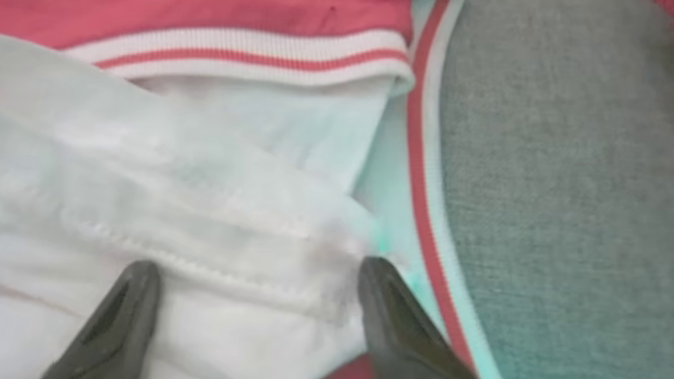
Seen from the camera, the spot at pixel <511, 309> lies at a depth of 11.2 cm.
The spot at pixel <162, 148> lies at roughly 10.4 cm from the camera.
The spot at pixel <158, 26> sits 11.8 cm from the camera.
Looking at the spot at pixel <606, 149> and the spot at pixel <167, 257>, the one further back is the spot at pixel <606, 149>.
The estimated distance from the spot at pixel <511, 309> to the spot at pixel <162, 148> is 8.2 cm.
